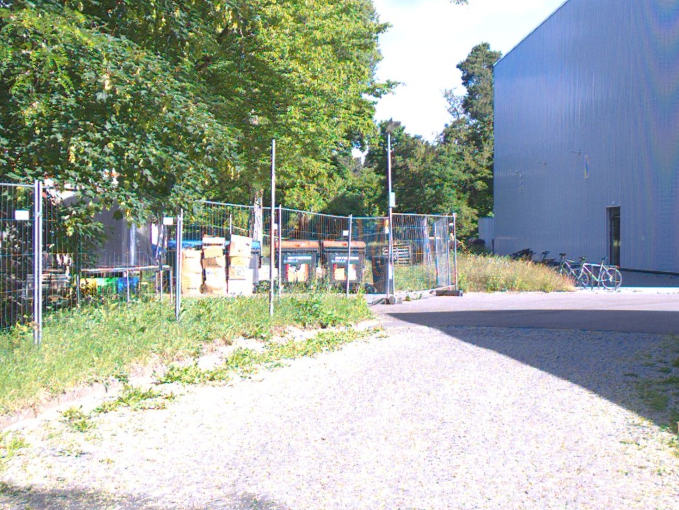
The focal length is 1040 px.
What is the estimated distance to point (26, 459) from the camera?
7.21m

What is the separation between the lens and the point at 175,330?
42.8ft

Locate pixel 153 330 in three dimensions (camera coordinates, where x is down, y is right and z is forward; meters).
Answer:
(0.89, -2.30, 12.87)

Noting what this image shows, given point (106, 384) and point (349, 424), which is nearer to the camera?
point (349, 424)

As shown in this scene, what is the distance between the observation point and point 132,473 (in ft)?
22.0

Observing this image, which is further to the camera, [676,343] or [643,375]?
[676,343]

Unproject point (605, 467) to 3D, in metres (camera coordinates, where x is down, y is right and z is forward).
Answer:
(1.36, 1.79, 6.99)

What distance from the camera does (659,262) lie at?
44350 millimetres

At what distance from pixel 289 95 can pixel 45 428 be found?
22.8m

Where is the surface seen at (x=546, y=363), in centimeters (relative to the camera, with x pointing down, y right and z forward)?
(125, 252, 1267)

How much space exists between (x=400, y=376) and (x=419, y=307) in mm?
11776

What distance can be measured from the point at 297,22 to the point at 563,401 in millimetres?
17831

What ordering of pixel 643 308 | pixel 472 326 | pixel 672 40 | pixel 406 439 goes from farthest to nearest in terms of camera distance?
pixel 672 40 → pixel 643 308 → pixel 472 326 → pixel 406 439

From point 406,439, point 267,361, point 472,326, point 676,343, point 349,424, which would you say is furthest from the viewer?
point 472,326

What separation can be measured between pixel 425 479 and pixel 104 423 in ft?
10.7

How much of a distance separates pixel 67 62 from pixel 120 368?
329 centimetres

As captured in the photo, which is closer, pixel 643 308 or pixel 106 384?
pixel 106 384

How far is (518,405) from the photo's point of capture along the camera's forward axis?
9.48m

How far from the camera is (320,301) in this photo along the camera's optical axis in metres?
17.7

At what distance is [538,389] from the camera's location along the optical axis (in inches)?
407

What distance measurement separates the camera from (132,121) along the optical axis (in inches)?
480

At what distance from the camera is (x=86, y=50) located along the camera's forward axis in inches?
518

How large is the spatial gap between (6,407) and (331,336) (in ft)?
25.0
